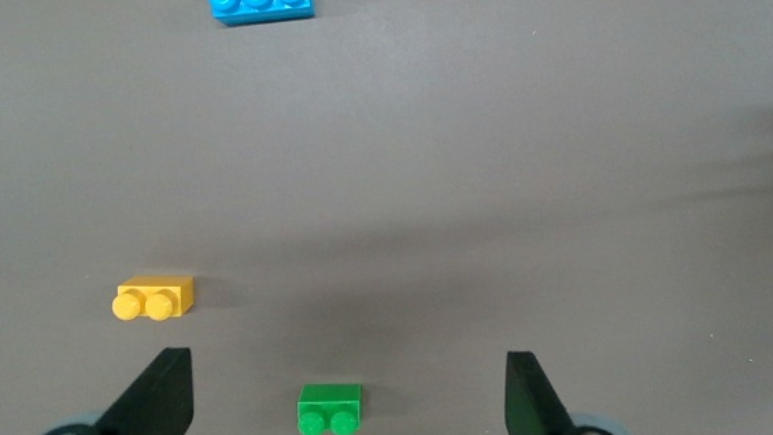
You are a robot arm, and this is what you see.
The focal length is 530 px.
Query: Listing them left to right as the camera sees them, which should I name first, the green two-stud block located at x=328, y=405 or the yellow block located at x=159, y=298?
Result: the yellow block
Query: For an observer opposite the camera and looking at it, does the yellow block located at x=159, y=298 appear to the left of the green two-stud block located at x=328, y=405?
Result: no
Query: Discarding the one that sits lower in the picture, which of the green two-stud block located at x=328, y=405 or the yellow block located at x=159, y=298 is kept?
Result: the yellow block
